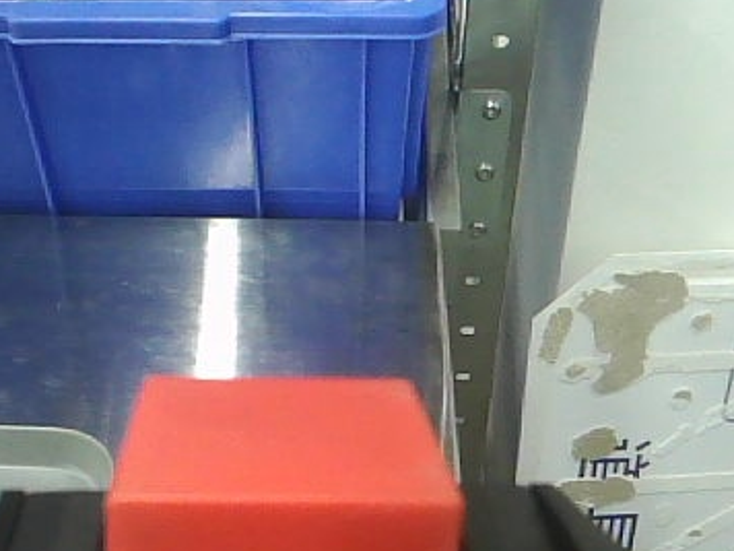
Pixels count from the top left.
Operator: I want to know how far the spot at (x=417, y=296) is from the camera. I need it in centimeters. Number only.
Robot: 56.1
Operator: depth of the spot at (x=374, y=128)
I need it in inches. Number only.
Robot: 23.8
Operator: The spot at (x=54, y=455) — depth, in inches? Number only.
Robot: 17.5
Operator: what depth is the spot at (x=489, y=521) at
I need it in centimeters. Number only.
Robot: 11.0
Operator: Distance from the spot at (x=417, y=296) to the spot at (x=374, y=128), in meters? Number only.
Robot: 0.109
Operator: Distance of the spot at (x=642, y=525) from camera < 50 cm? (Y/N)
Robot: N
